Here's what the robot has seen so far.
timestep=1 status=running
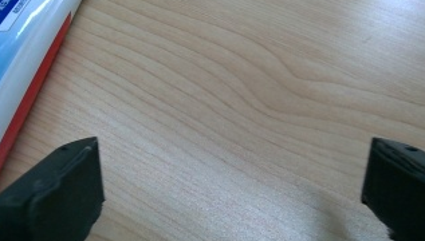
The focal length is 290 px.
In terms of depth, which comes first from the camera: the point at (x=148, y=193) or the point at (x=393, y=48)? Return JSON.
{"value": "point at (x=148, y=193)"}
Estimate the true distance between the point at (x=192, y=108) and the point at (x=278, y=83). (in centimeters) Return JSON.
{"value_cm": 4.5}
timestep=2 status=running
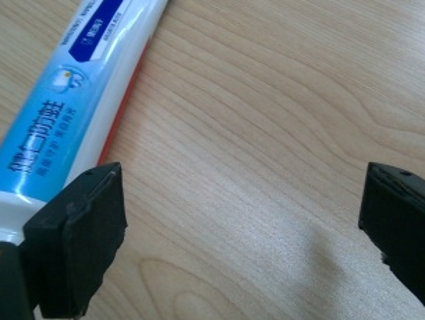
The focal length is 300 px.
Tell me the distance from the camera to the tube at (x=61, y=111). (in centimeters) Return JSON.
{"value_cm": 11.9}
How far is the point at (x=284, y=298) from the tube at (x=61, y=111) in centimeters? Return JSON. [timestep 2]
{"value_cm": 11.3}
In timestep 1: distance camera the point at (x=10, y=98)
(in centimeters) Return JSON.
{"value_cm": 11.7}
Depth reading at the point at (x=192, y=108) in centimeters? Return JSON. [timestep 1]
{"value_cm": 14.0}
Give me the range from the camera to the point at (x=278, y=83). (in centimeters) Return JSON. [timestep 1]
{"value_cm": 14.8}
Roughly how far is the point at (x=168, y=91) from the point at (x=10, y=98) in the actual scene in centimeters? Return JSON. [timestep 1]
{"value_cm": 6.8}
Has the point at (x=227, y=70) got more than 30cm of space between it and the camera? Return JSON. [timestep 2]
{"value": false}
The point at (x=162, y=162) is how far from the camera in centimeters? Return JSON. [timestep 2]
{"value_cm": 14.5}
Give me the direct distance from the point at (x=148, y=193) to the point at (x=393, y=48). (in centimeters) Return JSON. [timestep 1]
{"value_cm": 14.9}
